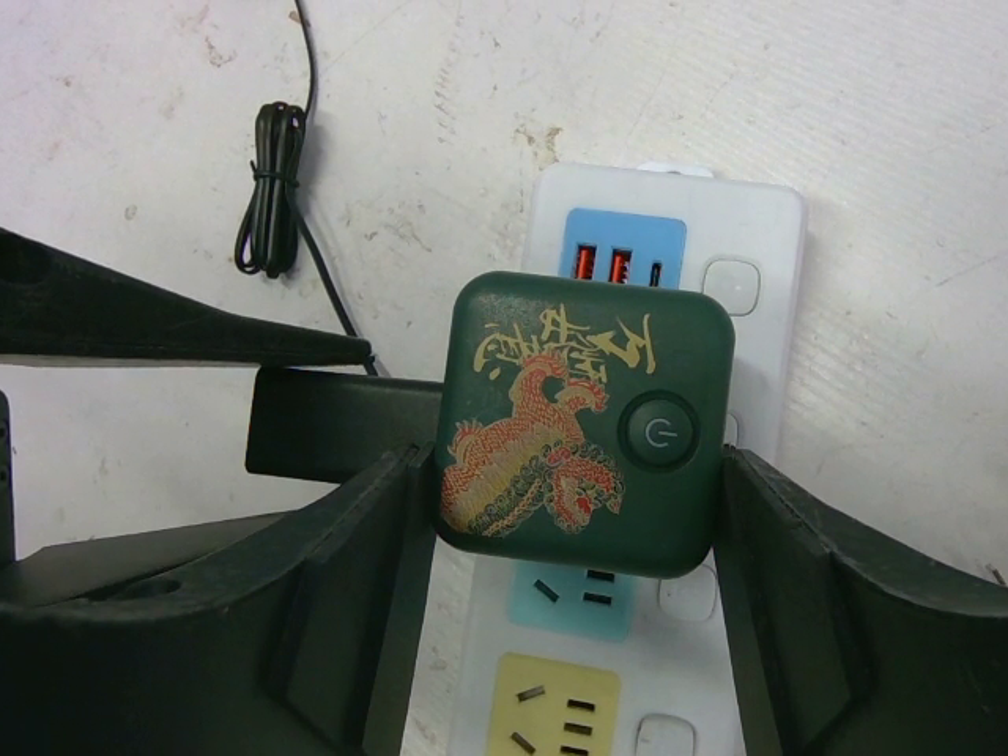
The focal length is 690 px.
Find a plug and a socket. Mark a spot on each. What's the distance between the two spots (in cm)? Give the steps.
Plug: pixel (556, 696), depth ≈ 18.8 cm
Socket: pixel (566, 599), depth ≈ 19.0 cm
Gap across the image ≈ 2.7 cm
Depth gap = 19.0 - 18.8 = 0.2 cm
Straight-line distance = sqrt(gap across the image^2 + depth gap^2) = sqrt(2.7^2 + 0.2^2) = 2.7 cm
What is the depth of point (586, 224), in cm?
19.4
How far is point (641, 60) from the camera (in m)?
0.23
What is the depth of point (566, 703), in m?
0.19
